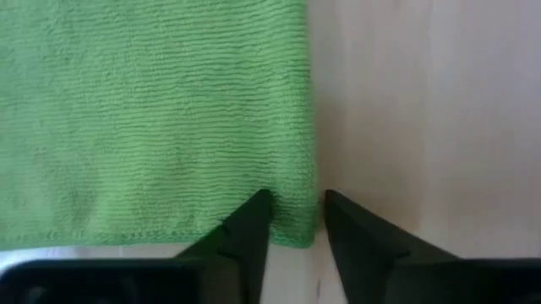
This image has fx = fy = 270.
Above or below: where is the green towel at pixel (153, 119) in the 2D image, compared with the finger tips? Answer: The green towel at pixel (153, 119) appears above the finger tips in the 2D image.
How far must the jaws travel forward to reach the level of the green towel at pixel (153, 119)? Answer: Looks like 11 mm.
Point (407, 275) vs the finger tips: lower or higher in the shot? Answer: In the shot, point (407, 275) appears lower than the finger tips.
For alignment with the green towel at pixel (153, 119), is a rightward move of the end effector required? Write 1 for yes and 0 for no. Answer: 0
